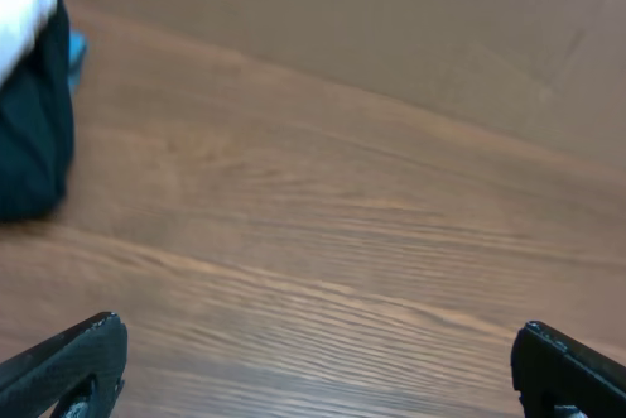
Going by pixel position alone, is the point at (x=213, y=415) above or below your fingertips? Below
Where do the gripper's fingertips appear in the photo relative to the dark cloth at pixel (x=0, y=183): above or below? Below
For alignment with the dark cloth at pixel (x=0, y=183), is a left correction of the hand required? Yes
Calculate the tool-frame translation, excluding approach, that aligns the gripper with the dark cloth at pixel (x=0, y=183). Left: 17.6 centimeters, down: 2.2 centimeters
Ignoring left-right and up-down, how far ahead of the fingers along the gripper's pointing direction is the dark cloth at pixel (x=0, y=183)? 13.0 centimeters
